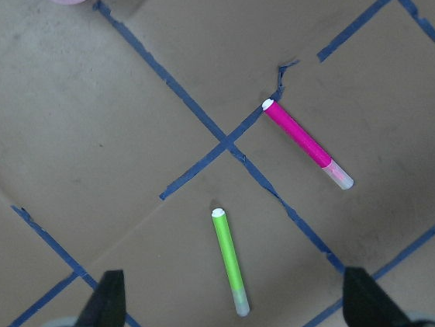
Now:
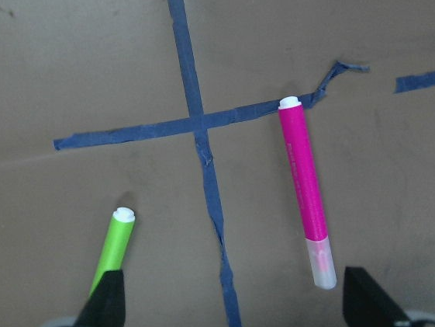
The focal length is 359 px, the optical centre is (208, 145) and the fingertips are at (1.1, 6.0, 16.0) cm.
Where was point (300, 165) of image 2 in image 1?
[293, 131]
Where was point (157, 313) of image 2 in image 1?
[267, 255]
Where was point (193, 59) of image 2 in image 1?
[204, 112]
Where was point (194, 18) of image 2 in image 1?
[191, 91]
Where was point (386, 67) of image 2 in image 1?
[307, 53]
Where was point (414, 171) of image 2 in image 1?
[358, 96]
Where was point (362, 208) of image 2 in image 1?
[343, 133]
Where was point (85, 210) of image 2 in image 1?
[196, 222]
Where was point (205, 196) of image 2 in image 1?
[254, 177]
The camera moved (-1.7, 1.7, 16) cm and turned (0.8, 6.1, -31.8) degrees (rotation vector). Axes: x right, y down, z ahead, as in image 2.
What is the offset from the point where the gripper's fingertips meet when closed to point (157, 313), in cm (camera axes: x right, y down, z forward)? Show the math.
In image 1: (267, 255)
Lens distortion: small
Without the rotation = (267, 255) rotated by (-0.8, -6.1, 31.8) degrees = (162, 264)
Parallax in y = 264 - 313 = -49 px
Pixels from centre = 264 - 145 = 119 px
Depth = (focal length · move down - pixels from centre · move ahead) / parallax = (359 · 1.7 - 119 · 16) / (-49) = (610.3 - 1904) / (-49) = -1293.7 / (-49) = 26.4 cm
Right of the camera = (x - centre x) · depth / focal length = (157 - 208) · 26.4 / 359 = -3.8 cm
Down from the camera = (y - centre y) · depth / focal length = (313 - 145) · 26.4 / 359 = 12.4 cm
Offset = (right, down, depth) - fingertips = (-3.8, 12.4, 26.4) - (1.1, 6.0, 16.0) = (-4.9, 6.4, 10.4) cm
Between the fingers? no
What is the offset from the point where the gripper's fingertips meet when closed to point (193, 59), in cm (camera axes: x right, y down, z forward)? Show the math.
In image 1: (204, 112)
Lens distortion: small
Without the rotation = (204, 112) rotated by (-0.8, -6.1, 31.8) degrees = (184, 109)
Parallax in y = 109 - 59 = 50 px
Pixels from centre = 109 - 145 = -36 px
Depth = (focal length · move down - pixels from centre · move ahead) / parallax = (359 · 1.7 - (-36) · 16) / 50 = (610.3 - (-576)) / 50 = 1186.3 / 50 = 23.7 cm
Right of the camera = (x - centre x) · depth / focal length = (193 - 208) · 23.7 / 359 = -1.0 cm
Down from the camera = (y - centre y) · depth / focal length = (59 - 145) · 23.7 / 359 = -5.7 cm
Offset = (right, down, depth) - fingertips = (-1.0, -5.7, 23.7) - (1.1, 6.0, 16.0) = (-2.1, -11.7, 7.7) cm
Between the fingers? no
